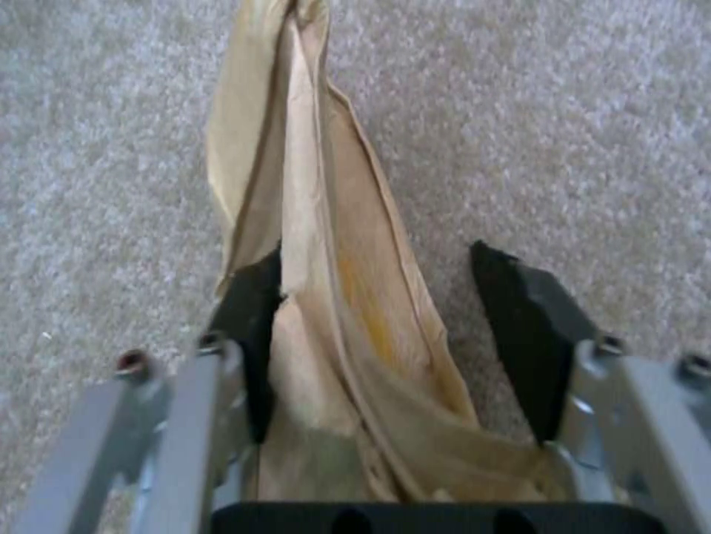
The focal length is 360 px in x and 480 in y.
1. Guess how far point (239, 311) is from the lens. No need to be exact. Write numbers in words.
Nine centimetres
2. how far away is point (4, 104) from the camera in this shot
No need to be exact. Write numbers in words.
Sixteen centimetres
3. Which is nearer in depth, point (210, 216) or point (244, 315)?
Point (244, 315)
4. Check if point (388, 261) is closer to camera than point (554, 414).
No
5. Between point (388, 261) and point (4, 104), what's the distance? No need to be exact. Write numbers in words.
Eighteen centimetres
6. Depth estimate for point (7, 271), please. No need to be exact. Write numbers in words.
Fifteen centimetres
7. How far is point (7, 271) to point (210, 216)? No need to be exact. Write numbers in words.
Nine centimetres
